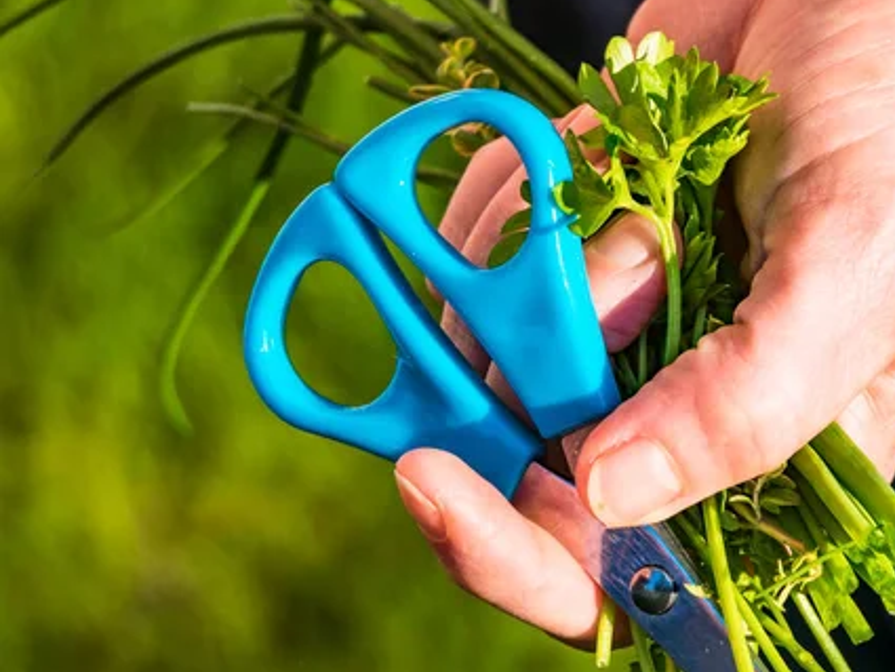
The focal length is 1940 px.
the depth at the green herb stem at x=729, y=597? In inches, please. It's about 14.6 inches away.
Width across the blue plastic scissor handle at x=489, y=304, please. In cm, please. Close to 6.9 centimetres.
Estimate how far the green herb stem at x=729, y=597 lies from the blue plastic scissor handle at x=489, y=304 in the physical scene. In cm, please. I'd say 7.2 centimetres.
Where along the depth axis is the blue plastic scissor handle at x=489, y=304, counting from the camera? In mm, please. About 366 millimetres.
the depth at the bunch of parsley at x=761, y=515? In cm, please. I'd say 39.0 centimetres.
